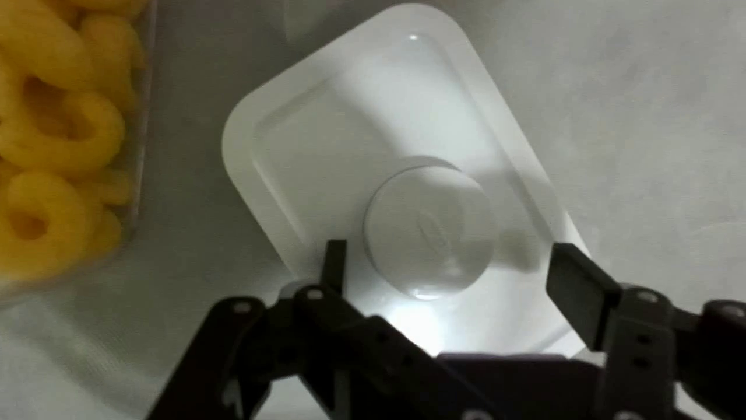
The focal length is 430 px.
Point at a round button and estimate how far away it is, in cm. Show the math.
Pixel: (428, 228)
Opposite edges: (367, 249), (493, 214)
Size in pixels = sqrt((493 - 367)**2 + (249 - 214)**2) = 131 px
Actual size ~ 4.9 cm
Distance from the camera = focal length * actual size / size in pixels = 430 * 4.9 / 131 = 16.1 cm
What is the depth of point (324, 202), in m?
0.16
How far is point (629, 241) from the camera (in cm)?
21.9
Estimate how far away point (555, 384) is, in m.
0.09
